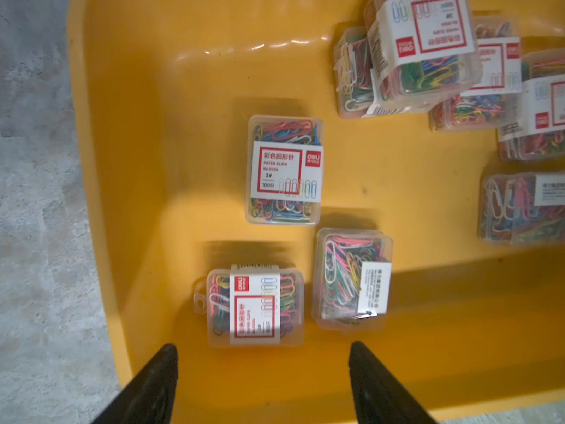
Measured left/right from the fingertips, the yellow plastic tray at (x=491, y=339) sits 172 mm right.
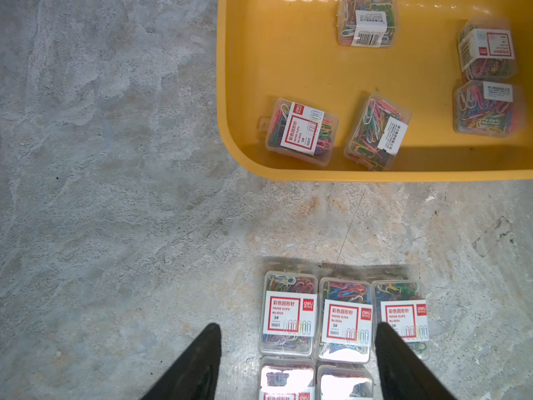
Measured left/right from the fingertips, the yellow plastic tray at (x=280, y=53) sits 20 mm left.
